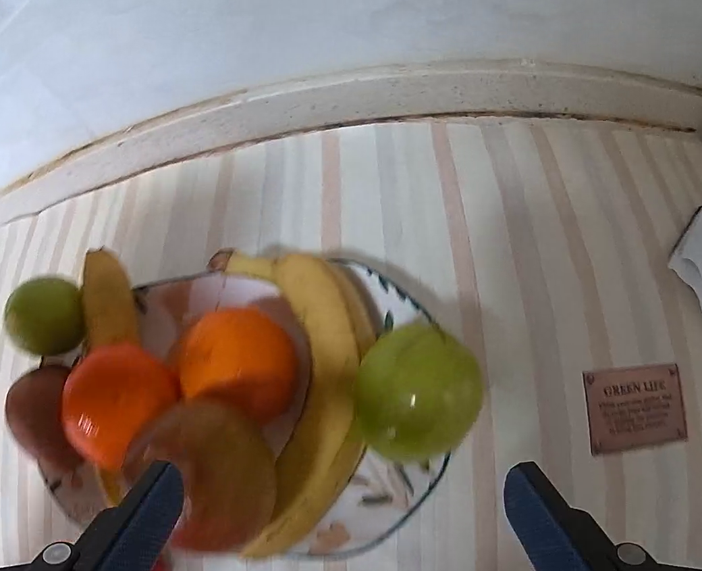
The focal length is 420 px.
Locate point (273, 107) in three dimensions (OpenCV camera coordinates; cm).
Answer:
(-5.8, -14.0, 30.0)

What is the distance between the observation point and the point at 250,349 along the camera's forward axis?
18.8 centimetres

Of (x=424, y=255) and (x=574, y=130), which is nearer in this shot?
(x=424, y=255)

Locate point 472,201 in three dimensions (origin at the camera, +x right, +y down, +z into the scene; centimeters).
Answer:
(8.2, -5.8, 27.2)

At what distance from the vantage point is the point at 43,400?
183 mm

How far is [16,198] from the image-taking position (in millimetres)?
332

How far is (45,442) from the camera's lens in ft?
0.586

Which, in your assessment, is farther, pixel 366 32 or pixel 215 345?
pixel 366 32

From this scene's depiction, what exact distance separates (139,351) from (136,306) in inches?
3.21

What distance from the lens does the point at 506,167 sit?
281 mm

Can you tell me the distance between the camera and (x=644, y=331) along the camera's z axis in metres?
0.216

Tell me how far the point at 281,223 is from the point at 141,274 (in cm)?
11.5

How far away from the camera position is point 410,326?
6.60 inches

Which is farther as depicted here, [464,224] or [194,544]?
[464,224]

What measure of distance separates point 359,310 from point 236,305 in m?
0.084

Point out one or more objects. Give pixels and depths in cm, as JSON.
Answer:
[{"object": "green apple", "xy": [418, 391], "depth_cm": 15.3}, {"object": "small brown label", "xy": [634, 408], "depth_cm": 19.8}, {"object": "heaped fruit plate", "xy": [413, 499], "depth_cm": 17.5}, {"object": "striped cloth", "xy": [534, 215], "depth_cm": 26.1}]

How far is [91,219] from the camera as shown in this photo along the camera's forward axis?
33.0cm

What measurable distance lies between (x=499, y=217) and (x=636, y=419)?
155 millimetres
